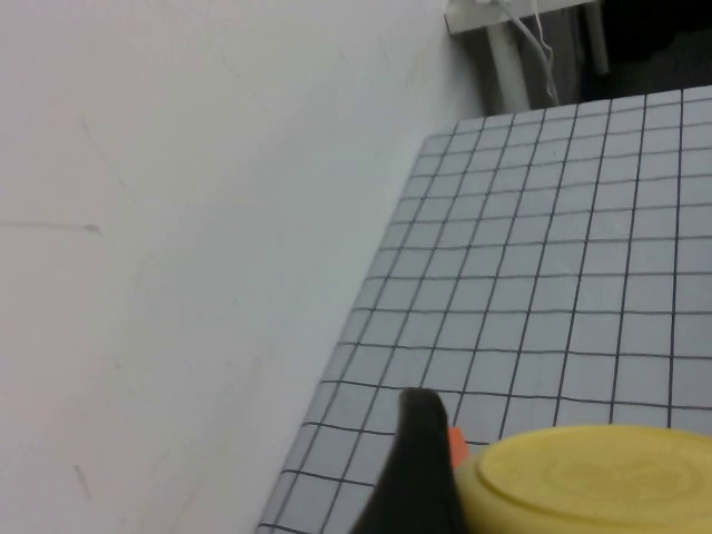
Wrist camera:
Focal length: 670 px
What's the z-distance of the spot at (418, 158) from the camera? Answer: Measured from the camera, the spot at (418, 158) is 36.7 inches away.
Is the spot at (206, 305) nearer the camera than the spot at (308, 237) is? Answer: Yep.
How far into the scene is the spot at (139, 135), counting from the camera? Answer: From the lens, the spot at (139, 135) is about 17.6 inches away.
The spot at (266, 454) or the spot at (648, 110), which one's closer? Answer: Weighing the spot at (648, 110) against the spot at (266, 454) for camera distance, the nearer is the spot at (266, 454).
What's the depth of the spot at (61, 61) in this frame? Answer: The spot at (61, 61) is at a depth of 15.4 inches.
